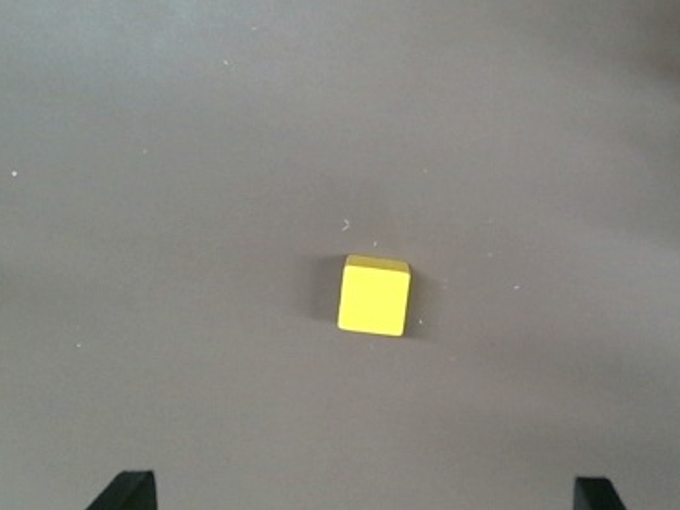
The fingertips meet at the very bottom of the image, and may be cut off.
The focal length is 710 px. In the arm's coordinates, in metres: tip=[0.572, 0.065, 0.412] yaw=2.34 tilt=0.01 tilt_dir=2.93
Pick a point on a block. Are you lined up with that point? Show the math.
Block: pixel (372, 296)
Spot straight below the gripper: (394, 254)
Offset right in the image ≈ -0.017 m
Offset up in the image ≈ -0.027 m
Image right, in the arm's axes = (cos(yaw), sin(yaw)) = (cos(2.34), sin(2.34)) = (-0.696, 0.718)
Image up, in the arm's axes = (-sin(yaw), cos(yaw)) = (-0.718, -0.696)
Move = offset right · image right + offset up · image up = -0.017 · (-0.696, 0.718) + (-0.027) · (-0.718, -0.696) = (0.031, 0.007) m
New position = tip + move = (0.572, 0.065) + (0.031, 0.007) = (0.603, 0.072) m
Length of the move = √(0.031² + 0.007²) = 0.032 m
Lined up (within 0.02 m)? 0.032 ≥ 0.02, so no
